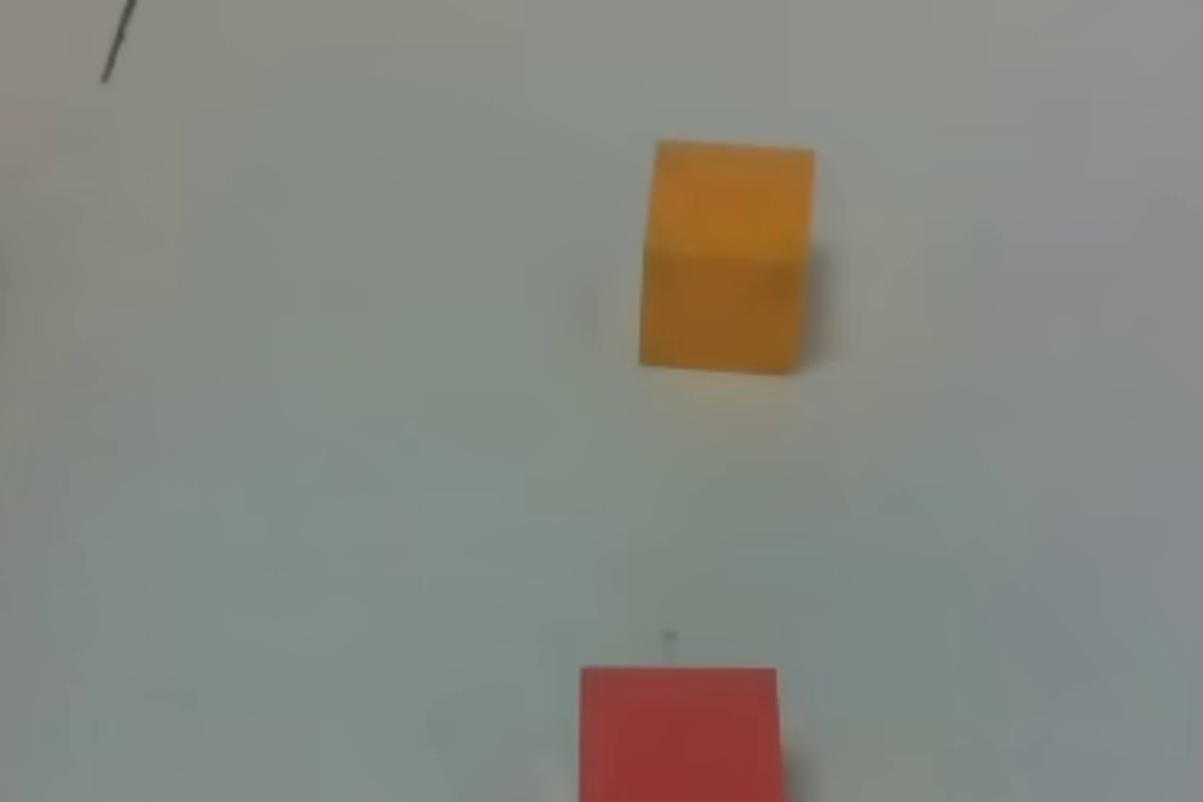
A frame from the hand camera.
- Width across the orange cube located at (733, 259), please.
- 40 millimetres
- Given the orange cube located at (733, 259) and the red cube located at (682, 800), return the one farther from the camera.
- The orange cube
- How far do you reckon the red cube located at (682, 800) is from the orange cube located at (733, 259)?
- 164 millimetres
